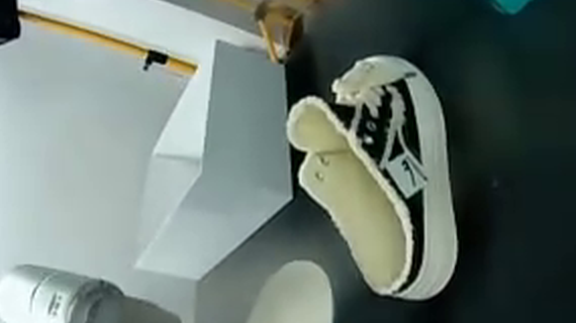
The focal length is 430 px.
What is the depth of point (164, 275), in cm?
172.8
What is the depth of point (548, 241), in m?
0.254
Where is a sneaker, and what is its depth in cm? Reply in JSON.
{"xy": [372, 168], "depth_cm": 32.4}
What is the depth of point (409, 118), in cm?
36.5
